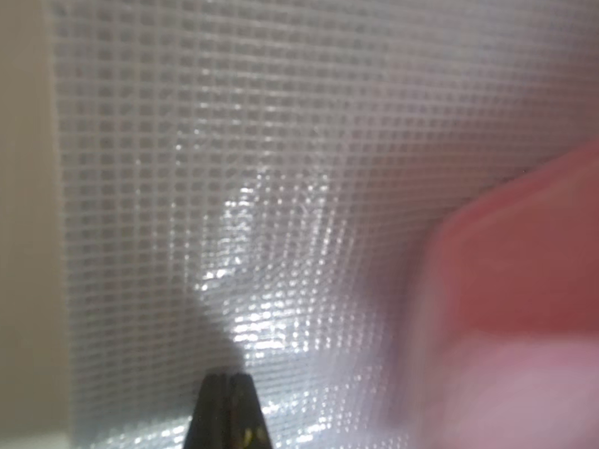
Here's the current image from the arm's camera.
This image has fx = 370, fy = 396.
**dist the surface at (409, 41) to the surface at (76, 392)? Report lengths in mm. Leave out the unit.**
99

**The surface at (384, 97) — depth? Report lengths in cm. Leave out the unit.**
8.3

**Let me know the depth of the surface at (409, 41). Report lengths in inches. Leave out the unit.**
3.1

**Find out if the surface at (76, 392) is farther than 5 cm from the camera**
yes

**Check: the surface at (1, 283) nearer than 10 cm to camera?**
yes

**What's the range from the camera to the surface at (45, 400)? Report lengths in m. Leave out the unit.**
0.075

